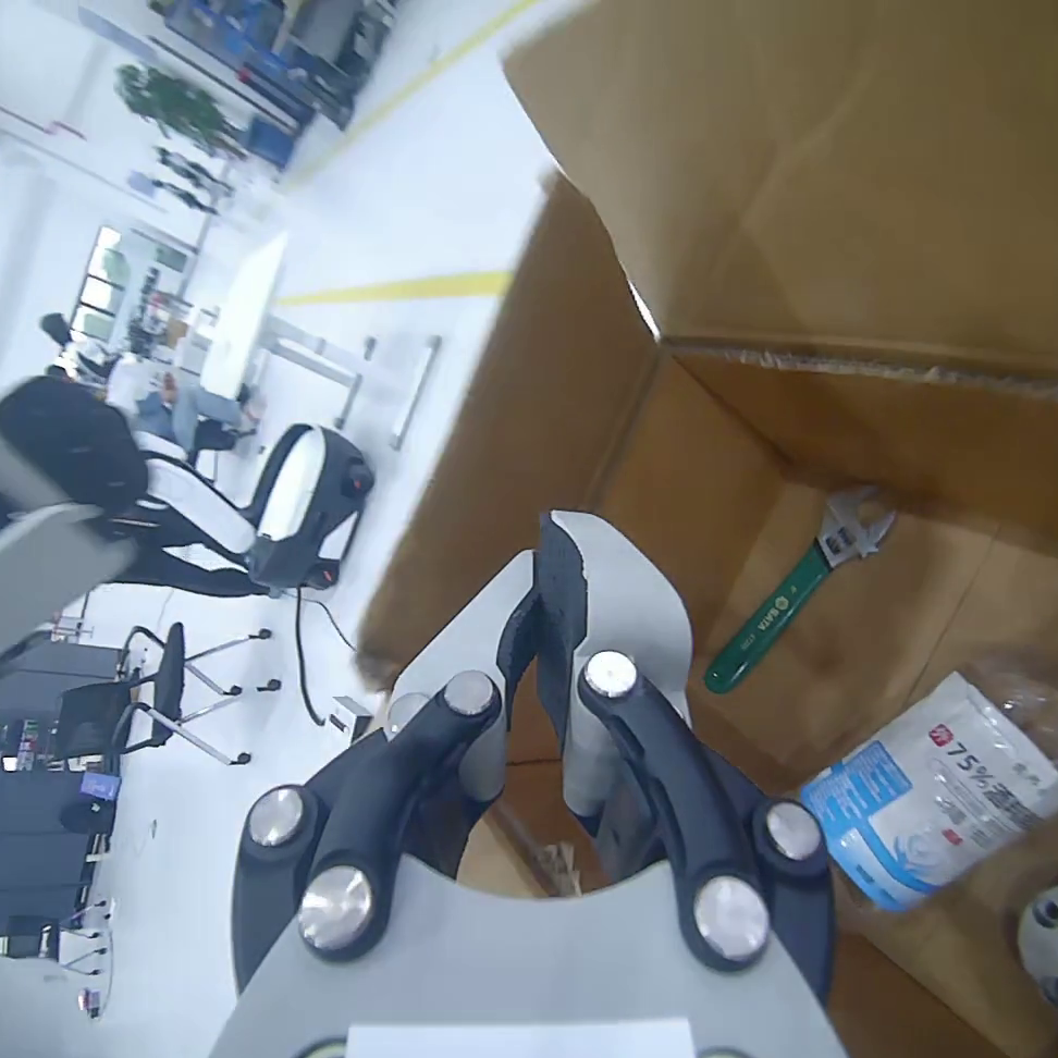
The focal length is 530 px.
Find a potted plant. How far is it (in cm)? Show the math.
Position in the image: (165, 106)
Endpoints: (117, 75), (235, 138)
Span in the image = √((235 - 117)² + (138 - 75)²) = 134 px
Actual span ≈ 103.8 cm
Distance = focal length × actual span / span in the image = 530 × 103.8 / 134 = 410.6 cm
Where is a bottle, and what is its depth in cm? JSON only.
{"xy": [960, 784], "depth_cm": 19.1}
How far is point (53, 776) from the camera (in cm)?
376.6
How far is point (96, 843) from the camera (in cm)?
395.3
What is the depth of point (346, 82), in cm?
380.3
